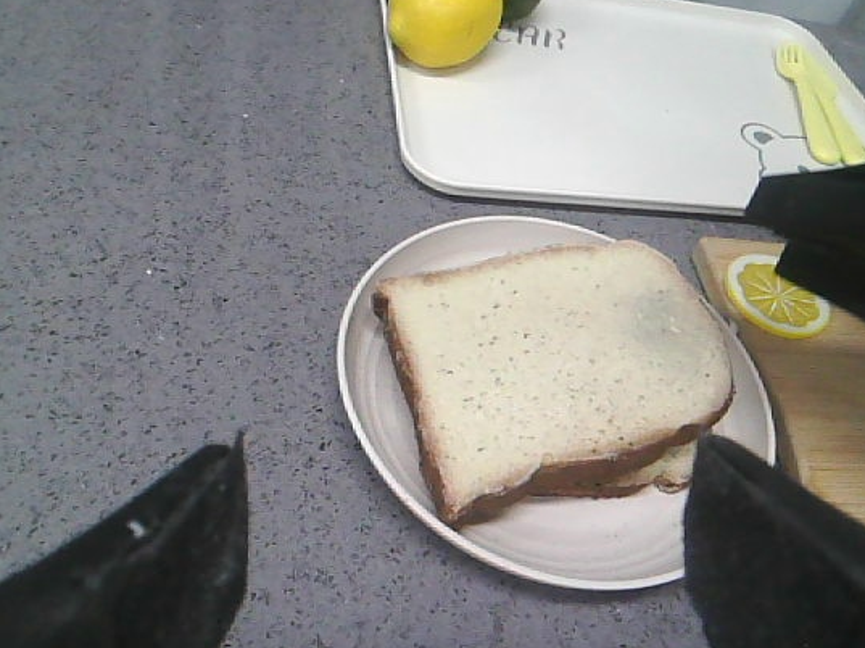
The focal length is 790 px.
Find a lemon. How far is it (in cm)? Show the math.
Position in the image: (775, 305)
Opposite edges: (731, 262), (815, 335)
Apparent size = sqrt((815 - 731)^2 + (335 - 262)^2) = 111 px
Physical size: about 5.8 cm
Depth = focal length * physical size / apparent size = 790 * 5.8 / 111 = 41.3 cm
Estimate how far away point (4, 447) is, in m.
0.299
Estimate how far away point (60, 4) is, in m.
0.493
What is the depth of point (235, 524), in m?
0.099
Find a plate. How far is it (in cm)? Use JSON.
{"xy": [561, 542], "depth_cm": 31.9}
